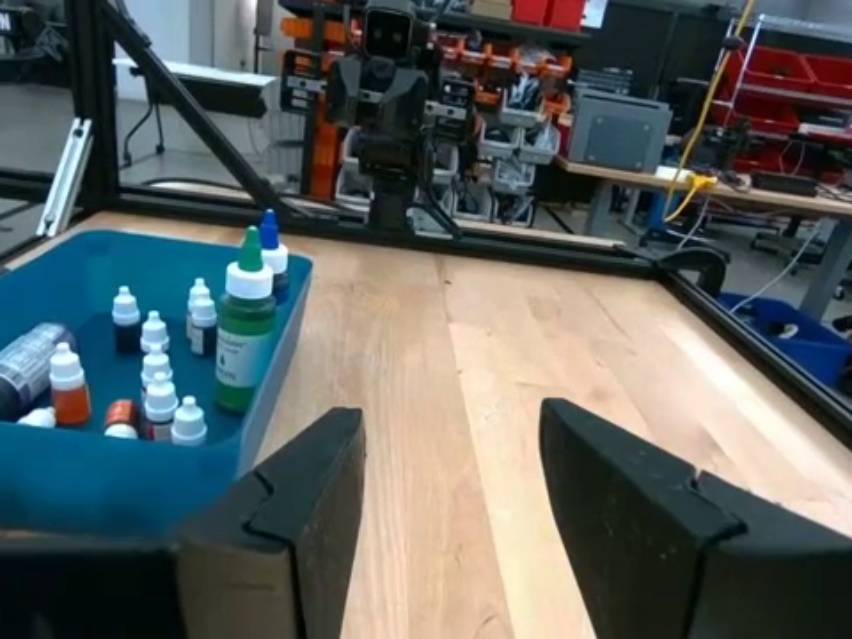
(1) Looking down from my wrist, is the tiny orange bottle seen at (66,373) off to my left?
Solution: Yes
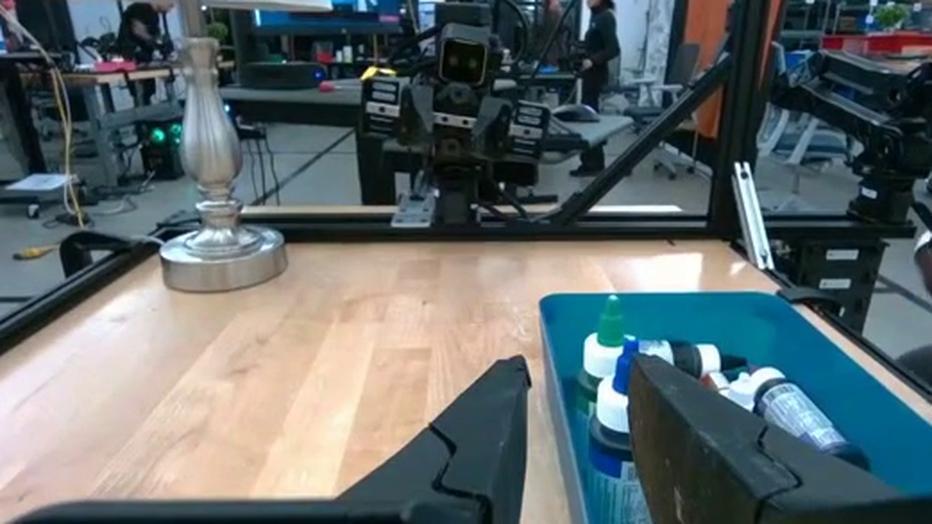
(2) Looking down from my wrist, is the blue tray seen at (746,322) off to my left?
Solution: No
